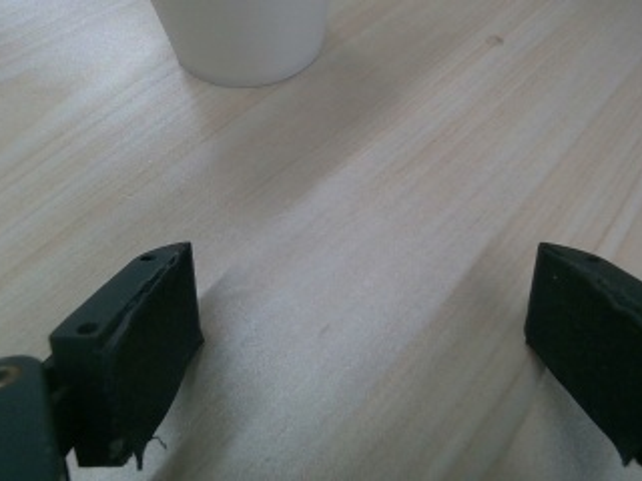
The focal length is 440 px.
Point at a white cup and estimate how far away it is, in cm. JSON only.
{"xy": [245, 43], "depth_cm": 12.9}
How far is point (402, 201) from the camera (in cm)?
12.2
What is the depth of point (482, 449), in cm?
9.0
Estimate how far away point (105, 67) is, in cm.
14.9
